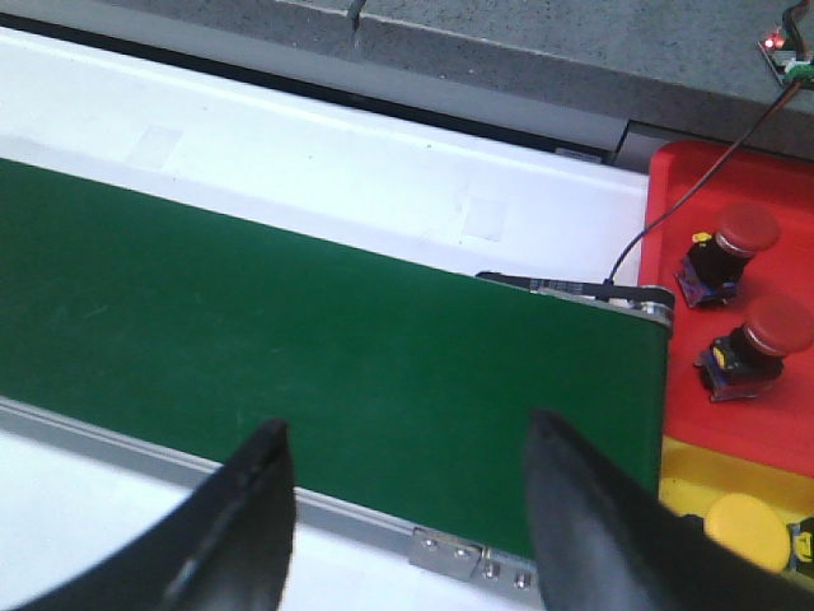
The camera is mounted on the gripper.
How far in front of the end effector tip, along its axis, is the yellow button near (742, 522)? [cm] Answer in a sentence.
Ignoring sideways offset, the yellow button near (742, 522) is ahead of the fingertips along the tool axis by 14.1 centimeters.
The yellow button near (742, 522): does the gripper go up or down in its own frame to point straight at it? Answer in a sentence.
In gripper coordinates, pointing straight at the yellow button near (742, 522) requires the gripper to move down.
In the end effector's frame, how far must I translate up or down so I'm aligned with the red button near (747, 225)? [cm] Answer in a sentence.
The up/down move of the end effector in its own frame that lines it up with the red button near (747, 225) is 3.0 centimeters down.
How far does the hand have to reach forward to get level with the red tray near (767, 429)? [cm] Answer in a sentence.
Only counting the approach direction, the red tray near (767, 429) is forward of the fingertip plane by 24.8 centimeters.
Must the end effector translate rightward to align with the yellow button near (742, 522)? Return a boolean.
True
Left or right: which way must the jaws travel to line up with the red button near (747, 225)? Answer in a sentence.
Aligning the TCP with the red button near (747, 225) requires a shift to the right.
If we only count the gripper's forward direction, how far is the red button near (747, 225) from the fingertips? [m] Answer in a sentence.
Along the gripper's pointing direction, the red button near (747, 225) lies ahead of the fingertips by 0.287 meters.
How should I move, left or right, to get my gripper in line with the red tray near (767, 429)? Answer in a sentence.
Relative to the end effector, the red tray near (767, 429) falls on the right.
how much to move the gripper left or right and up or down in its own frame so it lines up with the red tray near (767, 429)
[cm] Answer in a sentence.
To line the gripper up with the red tray near (767, 429) in its own frame, it should move 22.6 centimeters right and 15.2 centimeters down.
